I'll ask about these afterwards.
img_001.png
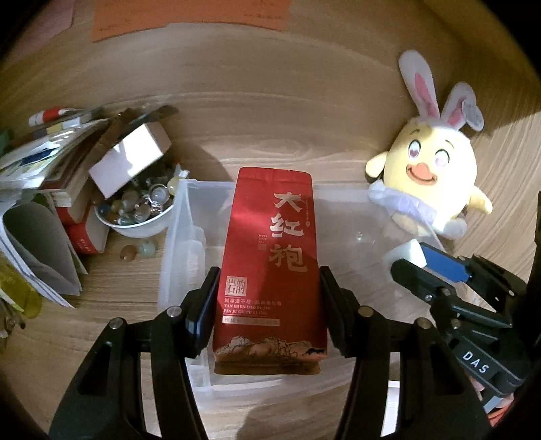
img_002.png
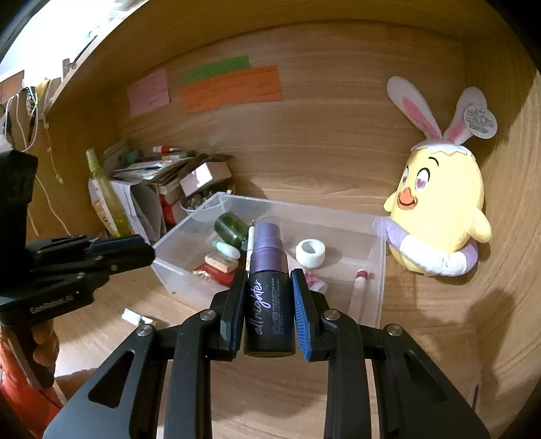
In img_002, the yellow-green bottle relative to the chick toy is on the left.
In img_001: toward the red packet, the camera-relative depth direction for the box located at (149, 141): closer
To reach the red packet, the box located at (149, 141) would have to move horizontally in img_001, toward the right.
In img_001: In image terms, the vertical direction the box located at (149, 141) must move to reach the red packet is down.
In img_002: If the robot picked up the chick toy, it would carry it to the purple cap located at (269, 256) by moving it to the left in the frame.
